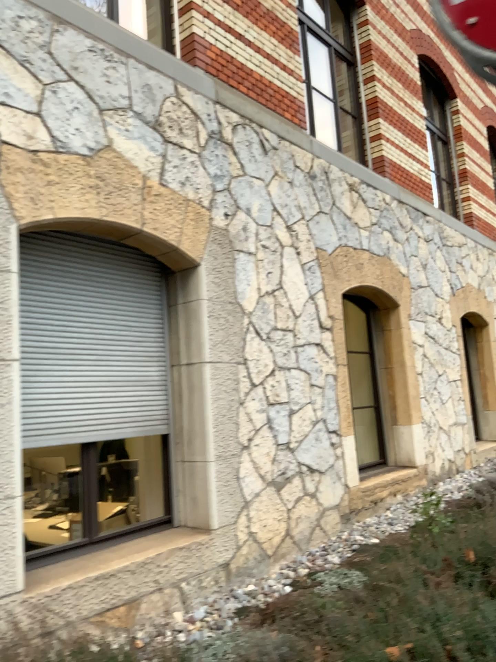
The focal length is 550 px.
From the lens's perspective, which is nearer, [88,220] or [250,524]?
[88,220]

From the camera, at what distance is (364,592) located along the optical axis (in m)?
2.99

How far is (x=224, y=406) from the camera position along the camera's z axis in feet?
12.6

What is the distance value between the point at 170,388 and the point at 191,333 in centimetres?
42

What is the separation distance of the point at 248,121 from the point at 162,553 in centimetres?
334

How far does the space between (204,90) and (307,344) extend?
2178 mm

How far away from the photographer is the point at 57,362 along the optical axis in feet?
10.8

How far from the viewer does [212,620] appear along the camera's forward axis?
2930 millimetres

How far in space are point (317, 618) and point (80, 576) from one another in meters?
1.23

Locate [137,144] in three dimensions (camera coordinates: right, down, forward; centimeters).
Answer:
(-71, -116, 359)

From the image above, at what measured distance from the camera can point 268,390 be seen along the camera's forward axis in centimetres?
432

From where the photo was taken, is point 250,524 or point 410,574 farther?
point 250,524

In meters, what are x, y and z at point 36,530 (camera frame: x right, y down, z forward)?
(-1.23, 1.20, 3.22)

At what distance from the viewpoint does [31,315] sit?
314 cm

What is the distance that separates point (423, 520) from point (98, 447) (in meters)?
2.18

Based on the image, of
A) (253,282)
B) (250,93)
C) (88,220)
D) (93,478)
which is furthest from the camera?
(250,93)

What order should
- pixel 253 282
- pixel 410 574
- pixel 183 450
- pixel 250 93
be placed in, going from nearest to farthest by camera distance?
pixel 410 574, pixel 183 450, pixel 253 282, pixel 250 93

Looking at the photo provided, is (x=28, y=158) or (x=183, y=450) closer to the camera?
(x=28, y=158)

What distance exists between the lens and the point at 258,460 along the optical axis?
408 cm

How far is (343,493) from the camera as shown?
16.2ft

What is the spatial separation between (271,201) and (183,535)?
2.71 metres

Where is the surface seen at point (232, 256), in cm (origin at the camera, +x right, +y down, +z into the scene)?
(-11, -52, 421)

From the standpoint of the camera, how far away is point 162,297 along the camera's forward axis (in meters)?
4.05
